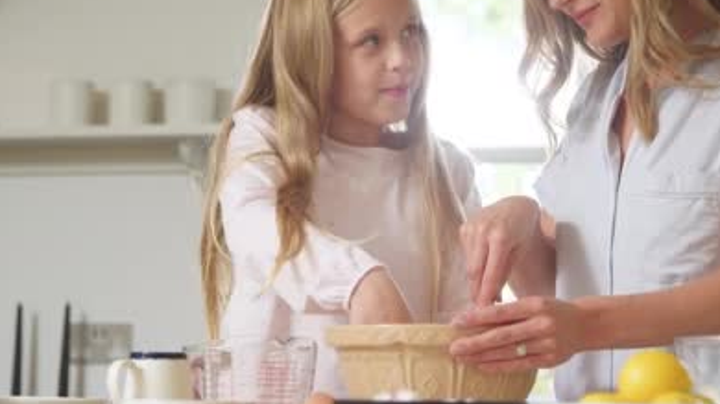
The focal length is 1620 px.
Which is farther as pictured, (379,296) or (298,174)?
(298,174)

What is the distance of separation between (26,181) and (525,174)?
1269 mm

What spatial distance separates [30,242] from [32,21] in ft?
1.86

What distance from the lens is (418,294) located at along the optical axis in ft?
7.17

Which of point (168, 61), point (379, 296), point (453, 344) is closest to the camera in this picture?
point (453, 344)

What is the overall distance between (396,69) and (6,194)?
2.22m

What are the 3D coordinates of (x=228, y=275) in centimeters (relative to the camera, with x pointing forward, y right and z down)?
(228, -18, 10)

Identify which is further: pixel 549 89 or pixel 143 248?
pixel 143 248

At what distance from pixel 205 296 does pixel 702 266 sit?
0.78 metres

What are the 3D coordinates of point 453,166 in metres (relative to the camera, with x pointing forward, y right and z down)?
(2.41, 0.14, -0.05)

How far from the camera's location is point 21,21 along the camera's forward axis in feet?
13.8

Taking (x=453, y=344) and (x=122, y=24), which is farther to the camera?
(x=122, y=24)

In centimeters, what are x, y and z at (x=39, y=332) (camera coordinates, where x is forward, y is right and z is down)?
(410, -80, 33)

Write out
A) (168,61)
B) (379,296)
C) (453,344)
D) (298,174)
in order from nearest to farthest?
(453,344), (379,296), (298,174), (168,61)

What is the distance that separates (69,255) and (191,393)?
8.32 ft

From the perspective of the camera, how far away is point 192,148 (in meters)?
3.93

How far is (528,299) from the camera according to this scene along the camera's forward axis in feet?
4.91

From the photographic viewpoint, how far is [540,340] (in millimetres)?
1481

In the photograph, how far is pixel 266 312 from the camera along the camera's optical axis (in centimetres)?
208

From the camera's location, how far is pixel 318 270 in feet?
6.17

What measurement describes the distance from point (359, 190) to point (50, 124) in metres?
1.94

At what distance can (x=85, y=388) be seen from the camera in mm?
4018

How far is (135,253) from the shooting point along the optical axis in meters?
4.06
